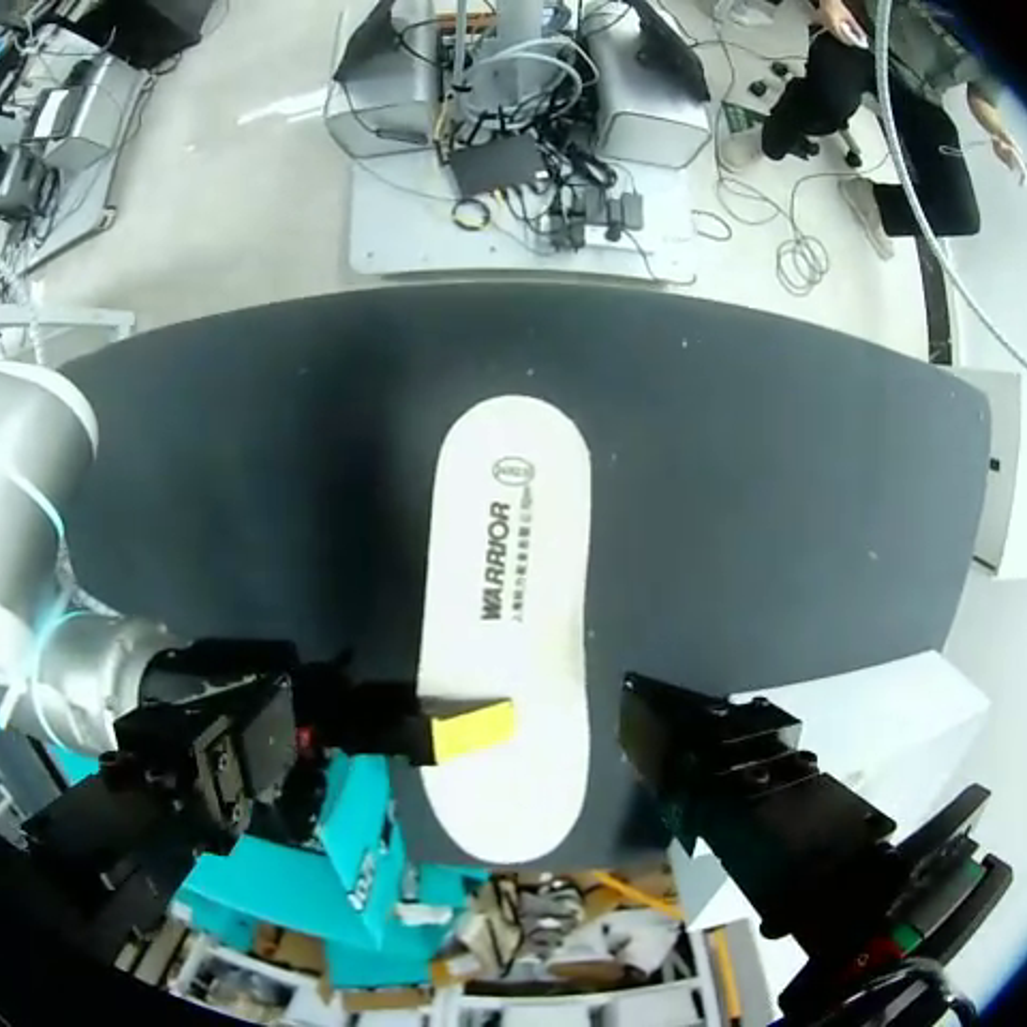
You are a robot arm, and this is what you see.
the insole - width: 3 in
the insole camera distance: 7 in
